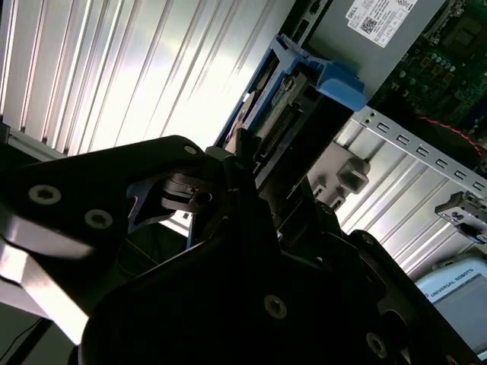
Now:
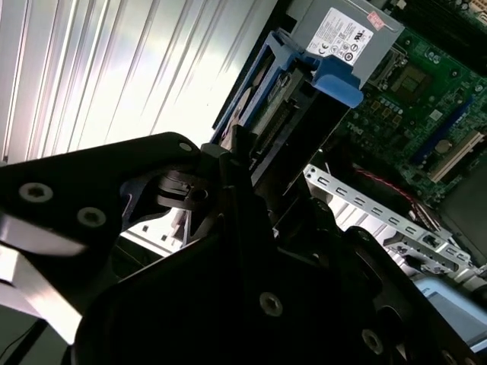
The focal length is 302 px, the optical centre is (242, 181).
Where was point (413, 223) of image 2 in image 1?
[482, 178]
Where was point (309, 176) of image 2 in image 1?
[367, 122]
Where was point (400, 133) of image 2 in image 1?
[450, 94]
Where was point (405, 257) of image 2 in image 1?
[459, 225]
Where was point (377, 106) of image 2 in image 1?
[426, 64]
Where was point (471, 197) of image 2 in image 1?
out of view
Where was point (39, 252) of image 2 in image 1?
on the gripper
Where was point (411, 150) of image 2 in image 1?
[460, 113]
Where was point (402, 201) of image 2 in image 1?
[468, 154]
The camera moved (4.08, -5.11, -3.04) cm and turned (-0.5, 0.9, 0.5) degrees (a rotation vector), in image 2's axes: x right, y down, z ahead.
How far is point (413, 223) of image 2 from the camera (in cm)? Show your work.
Same point in image 1: (482, 178)
Lens distortion: small
Without the rotation = (482, 178) rotated by (0.5, -0.9, -0.5) degrees = (474, 173)
Disparity in x = 474 − 413 = 61 px
Pixels from centre = 474 − 242 = 232 px
Depth = (focal length × move right − pixels from centre × move ahead) / disparity = (302 × 4.08 − 232 × (-3.04)) / 61 = (1232.16 − (-705.28)) / 61 = 1937.44 / 61 = 31.8 cm
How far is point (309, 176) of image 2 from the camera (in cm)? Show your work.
Same point in image 1: (367, 122)
Lens distortion: small
Without the rotation = (367, 122) rotated by (0.5, -0.9, -0.5) degrees = (361, 119)
Disparity in y = 119 − 176 = -57 px
Pixels from centre = 119 − 181 = -62 px
Depth = (focal length × move down − pixels from centre × move ahead) / disparity = (302 × (-5.11) − (-62) × (-3.04)) / (-57) = (-1543.22 − 188.48) / (-57) = -1731.7 / (-57) = 30.4 cm
